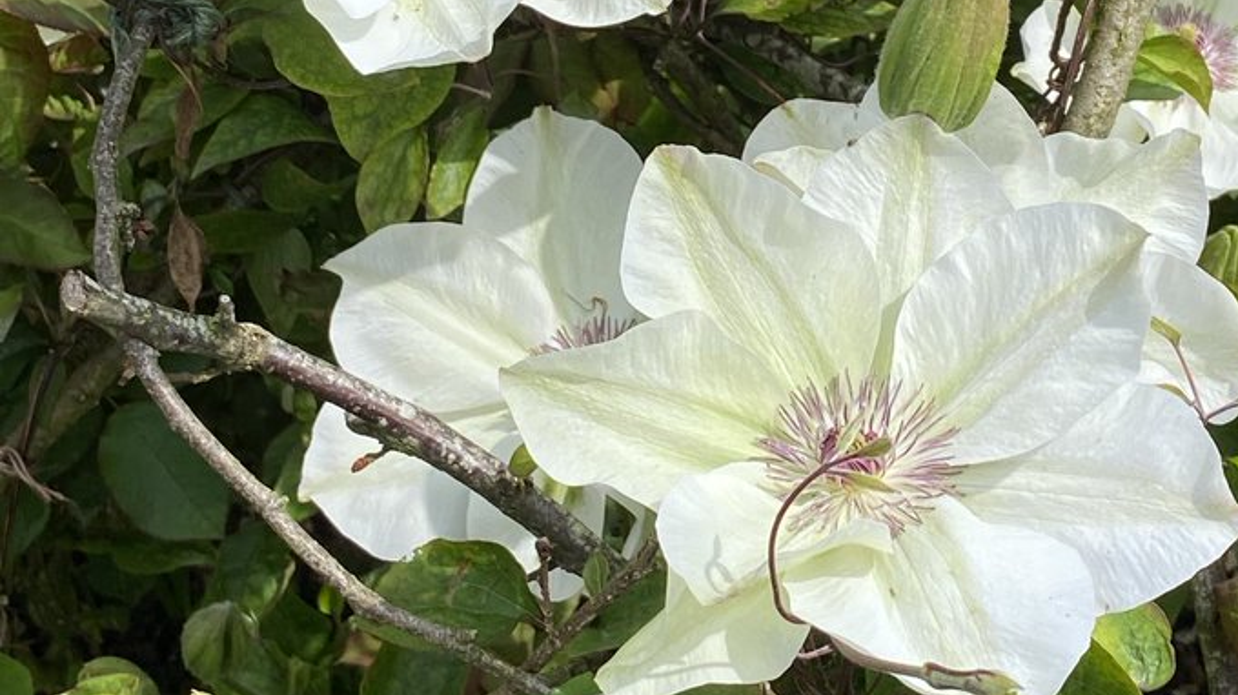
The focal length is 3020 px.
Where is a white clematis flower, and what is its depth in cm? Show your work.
Pixel: (882, 430)
Edge pixels: (521, 364), (1235, 513)
Apparent span = sqrt((1235 - 521)^2 + (513 - 364)^2) = 729 px
Actual span ≈ 13.5 cm
Distance from the camera = focal length * actual span / apparent span = 3020 * 13.5 / 729 = 55.9 cm
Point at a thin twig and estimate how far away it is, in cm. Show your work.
Pixel: (332, 388)
Edge pixels: (66, 273), (594, 535)
Apparent span = sqrt((594 - 66)^2 + (535 - 273)^2) = 589 px
Actual span ≈ 11.0 cm
Distance from the camera = focal length * actual span / apparent span = 3020 * 11.0 / 589 = 56.4 cm
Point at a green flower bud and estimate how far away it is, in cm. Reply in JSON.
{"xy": [947, 33], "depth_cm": 58.9}
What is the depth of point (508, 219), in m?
0.645
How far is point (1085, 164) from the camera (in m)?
0.611
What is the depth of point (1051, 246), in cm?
55.8
